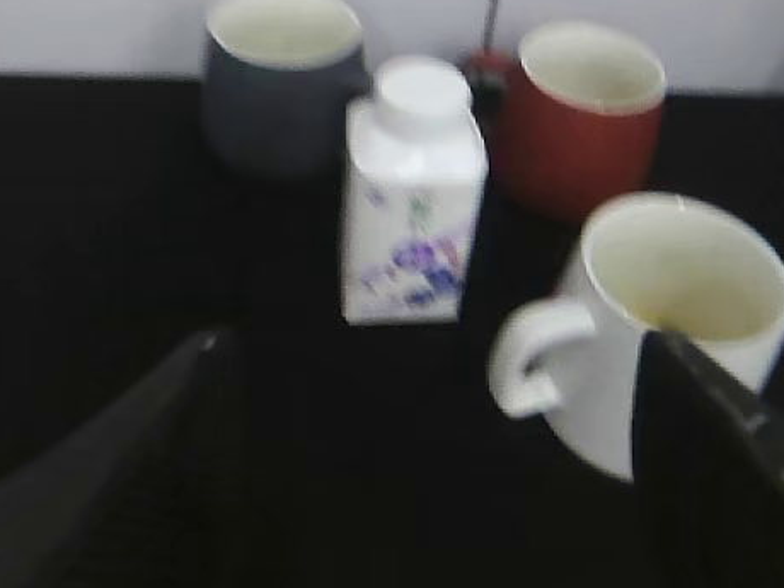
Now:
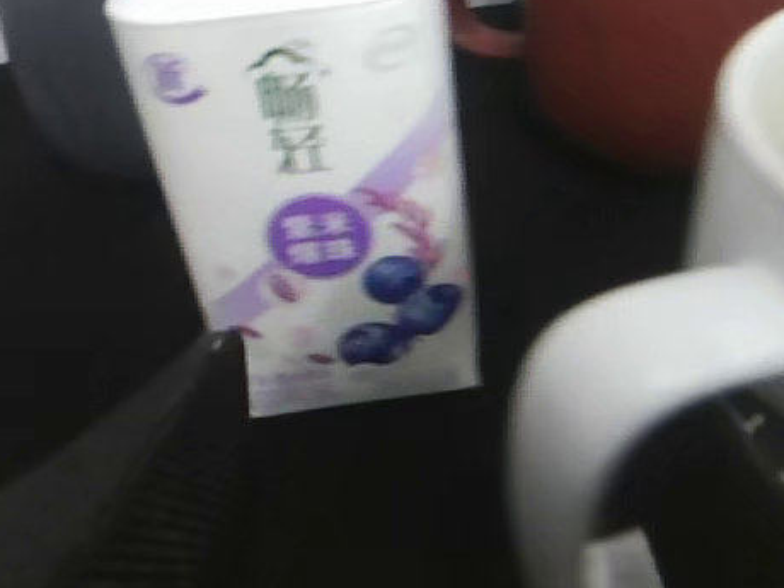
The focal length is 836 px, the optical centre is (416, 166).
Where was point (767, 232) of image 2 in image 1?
[582, 294]
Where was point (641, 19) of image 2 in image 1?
[552, 156]
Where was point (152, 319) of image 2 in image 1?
[301, 270]
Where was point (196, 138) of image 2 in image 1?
[379, 217]
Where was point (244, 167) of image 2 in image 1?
[393, 229]
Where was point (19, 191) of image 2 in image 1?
[202, 181]
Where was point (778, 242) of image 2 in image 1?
[584, 298]
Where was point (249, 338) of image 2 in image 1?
[370, 291]
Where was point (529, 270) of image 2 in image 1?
[482, 268]
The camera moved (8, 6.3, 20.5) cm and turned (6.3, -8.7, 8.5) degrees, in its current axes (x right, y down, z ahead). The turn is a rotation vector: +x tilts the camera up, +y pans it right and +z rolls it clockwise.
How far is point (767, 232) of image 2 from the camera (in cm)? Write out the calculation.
Match in image 1: (582, 294)
Lens distortion: small
Without the rotation = (582, 294) rotated by (-6.3, 8.7, -8.5) degrees = (750, 360)
Disparity in y = 360 − 232 = 128 px
Pixels from centre = 360 − 166 = 194 px
Depth = (focal length × move down − pixels from centre × move ahead) ÷ disparity = (836 × 6.3 − 194 × 20.5) ÷ 128 = (5266.8 − 3977) ÷ 128 = 1289.8 ÷ 128 = 10.1 cm
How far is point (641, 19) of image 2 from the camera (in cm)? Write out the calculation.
Match in image 1: (552, 156)
Lens distortion: small
Without the rotation = (552, 156) rotated by (-6.3, 8.7, -8.5) degrees = (691, 219)
Disparity in y = 219 − 19 = 200 px
Pixels from centre = 219 − 166 = 53 px
Depth = (focal length × move down − pixels from centre × move ahead) ÷ disparity = (836 × 6.3 − 53 × 20.5) ÷ 200 = (5266.8 − 1086.5) ÷ 200 = 4180.3 ÷ 200 = 20.9 cm
